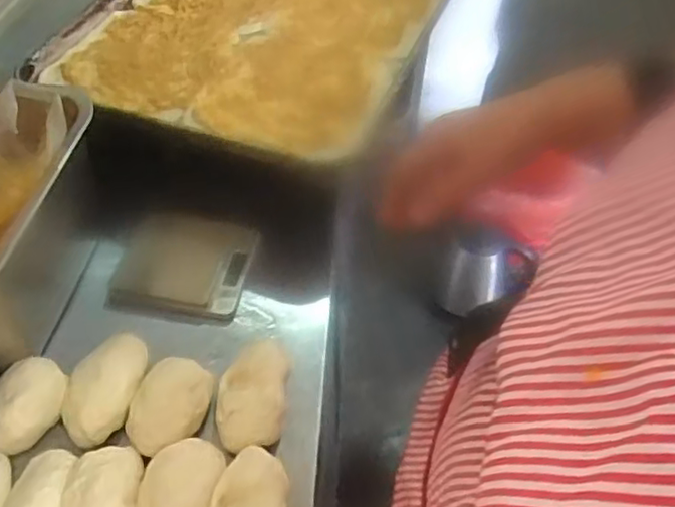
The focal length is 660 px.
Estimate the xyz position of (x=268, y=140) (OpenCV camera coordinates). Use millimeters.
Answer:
(-68, -112, 642)

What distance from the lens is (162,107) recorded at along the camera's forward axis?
2.189 feet

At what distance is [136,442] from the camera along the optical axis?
502 millimetres

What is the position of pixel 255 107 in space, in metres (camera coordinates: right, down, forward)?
(-0.084, -0.150, 0.663)

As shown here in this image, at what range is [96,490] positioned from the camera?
45.5cm

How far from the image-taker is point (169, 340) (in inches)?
22.66

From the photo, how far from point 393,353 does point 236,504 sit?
1.071 meters

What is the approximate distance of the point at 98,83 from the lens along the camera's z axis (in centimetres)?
70.2

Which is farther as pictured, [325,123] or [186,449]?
[325,123]

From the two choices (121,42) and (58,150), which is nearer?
(58,150)

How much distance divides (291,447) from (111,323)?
0.204m

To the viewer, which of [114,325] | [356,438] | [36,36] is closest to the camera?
[114,325]

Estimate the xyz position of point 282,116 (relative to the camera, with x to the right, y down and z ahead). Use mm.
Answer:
(-56, -141, 664)

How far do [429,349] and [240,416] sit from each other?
1.079 metres

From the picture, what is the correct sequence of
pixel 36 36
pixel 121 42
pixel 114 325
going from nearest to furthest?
pixel 114 325 → pixel 121 42 → pixel 36 36

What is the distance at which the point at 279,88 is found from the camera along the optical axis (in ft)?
2.272

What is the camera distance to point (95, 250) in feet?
2.178

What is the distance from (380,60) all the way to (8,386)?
1.640 ft

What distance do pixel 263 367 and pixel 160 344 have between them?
103mm

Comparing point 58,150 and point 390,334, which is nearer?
point 58,150

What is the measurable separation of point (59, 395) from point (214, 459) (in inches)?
5.58

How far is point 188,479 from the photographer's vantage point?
1.551ft

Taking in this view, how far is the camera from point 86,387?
512 mm
